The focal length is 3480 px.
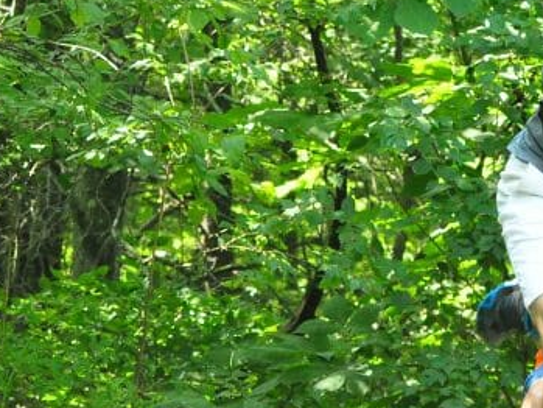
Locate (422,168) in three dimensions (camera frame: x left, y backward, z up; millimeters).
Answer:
(-824, -18974, 191)

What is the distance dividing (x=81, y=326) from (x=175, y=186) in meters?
2.55

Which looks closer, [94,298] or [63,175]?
[94,298]

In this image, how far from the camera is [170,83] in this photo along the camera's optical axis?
1959 cm

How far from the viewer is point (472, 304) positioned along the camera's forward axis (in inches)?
828

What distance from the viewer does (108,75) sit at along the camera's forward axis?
59.1 feet

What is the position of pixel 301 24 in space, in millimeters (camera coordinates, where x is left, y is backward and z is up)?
(-183, -21547, 1114)

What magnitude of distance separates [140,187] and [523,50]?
6.78 metres

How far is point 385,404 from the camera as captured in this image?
19505mm

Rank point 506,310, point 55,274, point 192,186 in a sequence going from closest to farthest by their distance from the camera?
point 506,310
point 192,186
point 55,274

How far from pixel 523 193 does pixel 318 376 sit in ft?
36.9

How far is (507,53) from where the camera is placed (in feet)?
63.4

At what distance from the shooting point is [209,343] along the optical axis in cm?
2041

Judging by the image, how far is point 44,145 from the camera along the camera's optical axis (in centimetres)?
1906

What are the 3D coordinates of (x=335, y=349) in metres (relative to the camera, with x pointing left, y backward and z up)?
(-0.36, -19.85, -0.83)

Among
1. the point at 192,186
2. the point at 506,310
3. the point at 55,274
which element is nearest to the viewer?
the point at 506,310

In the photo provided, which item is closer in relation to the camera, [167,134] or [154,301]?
[167,134]

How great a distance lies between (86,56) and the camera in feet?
56.4

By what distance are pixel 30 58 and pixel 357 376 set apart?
10.5 ft

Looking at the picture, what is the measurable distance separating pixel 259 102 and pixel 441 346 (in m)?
2.12

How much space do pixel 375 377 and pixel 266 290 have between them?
4.28 meters

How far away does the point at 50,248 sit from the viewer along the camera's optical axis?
964 inches

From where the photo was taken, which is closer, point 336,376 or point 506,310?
point 506,310
